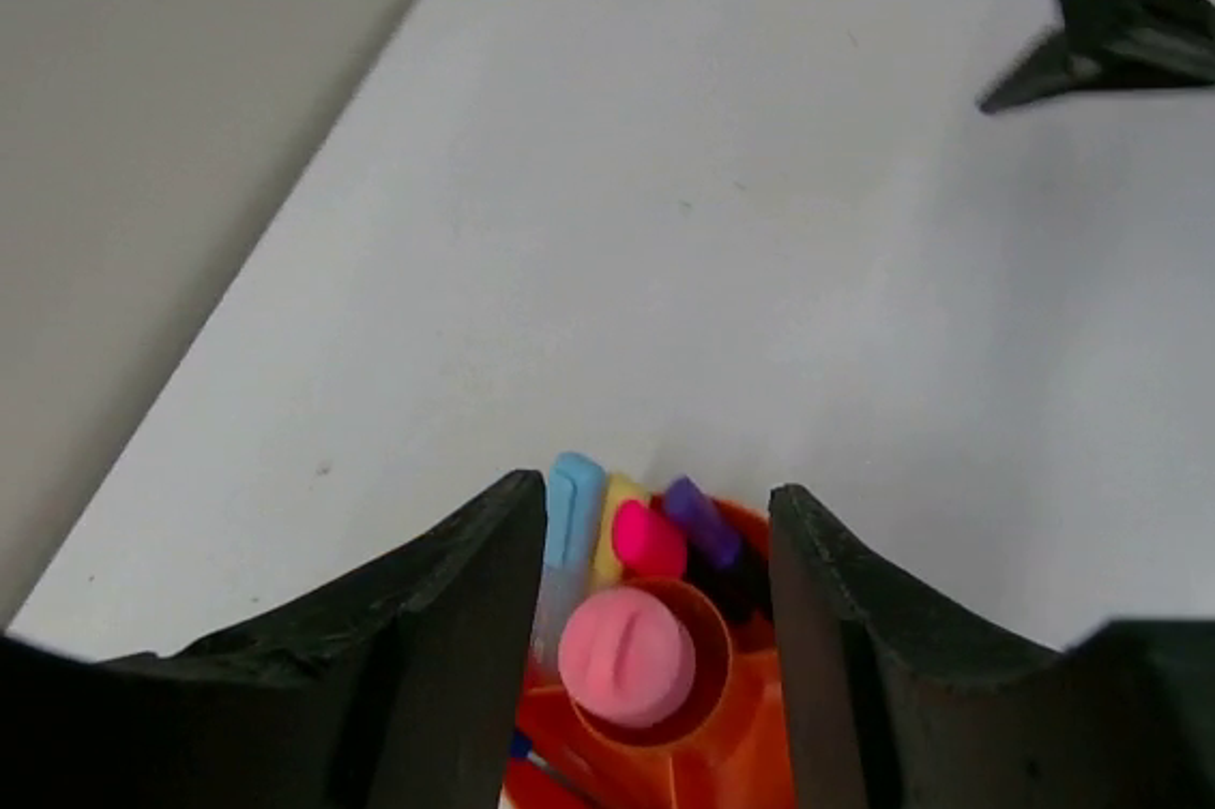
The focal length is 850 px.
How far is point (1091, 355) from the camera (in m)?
0.45
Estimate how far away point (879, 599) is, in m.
0.09
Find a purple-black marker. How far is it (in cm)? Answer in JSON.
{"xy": [690, 509], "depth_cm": 33.2}
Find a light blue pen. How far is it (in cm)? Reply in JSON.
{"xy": [574, 488], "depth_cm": 31.7}
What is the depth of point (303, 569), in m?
0.46
